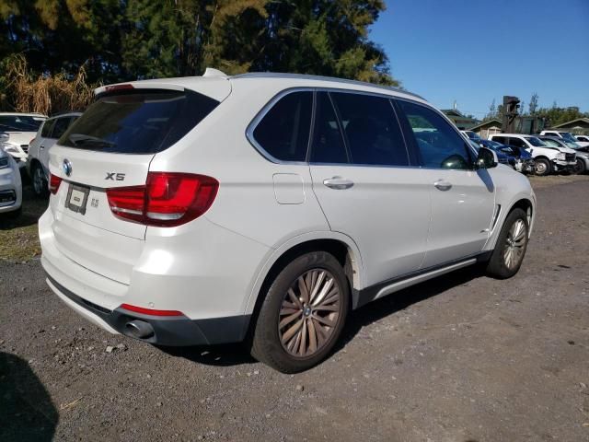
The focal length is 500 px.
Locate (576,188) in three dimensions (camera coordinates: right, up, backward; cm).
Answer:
(997, 116, -1770)

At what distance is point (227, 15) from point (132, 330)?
69.1 feet

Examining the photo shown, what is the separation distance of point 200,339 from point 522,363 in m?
2.29

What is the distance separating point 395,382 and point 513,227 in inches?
110

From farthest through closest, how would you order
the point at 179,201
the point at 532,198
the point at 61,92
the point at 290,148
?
the point at 61,92 → the point at 532,198 → the point at 290,148 → the point at 179,201

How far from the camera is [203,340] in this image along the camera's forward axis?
108 inches

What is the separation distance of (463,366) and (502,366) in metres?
0.28

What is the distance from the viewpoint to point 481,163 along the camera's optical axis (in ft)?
14.9

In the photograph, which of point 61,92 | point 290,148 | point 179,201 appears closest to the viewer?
point 179,201

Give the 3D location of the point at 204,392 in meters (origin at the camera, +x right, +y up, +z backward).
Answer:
(-0.54, -1.03, -2.99)

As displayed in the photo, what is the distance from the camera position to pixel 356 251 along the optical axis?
3.37m

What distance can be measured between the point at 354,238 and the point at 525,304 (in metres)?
2.37

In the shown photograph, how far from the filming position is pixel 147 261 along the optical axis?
2.55 metres

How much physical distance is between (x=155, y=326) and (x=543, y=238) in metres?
7.11

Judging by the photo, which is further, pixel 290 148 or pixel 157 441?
pixel 290 148

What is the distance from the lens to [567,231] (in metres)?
8.67

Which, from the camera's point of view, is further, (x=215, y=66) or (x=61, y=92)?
(x=215, y=66)

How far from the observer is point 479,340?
3863 millimetres

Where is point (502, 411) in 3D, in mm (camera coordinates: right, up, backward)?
(1207, -1105, -2912)

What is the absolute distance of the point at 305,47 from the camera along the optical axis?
2516cm

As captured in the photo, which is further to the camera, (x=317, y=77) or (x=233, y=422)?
(x=317, y=77)

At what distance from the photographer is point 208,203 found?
102 inches

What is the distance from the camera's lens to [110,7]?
20.9 m
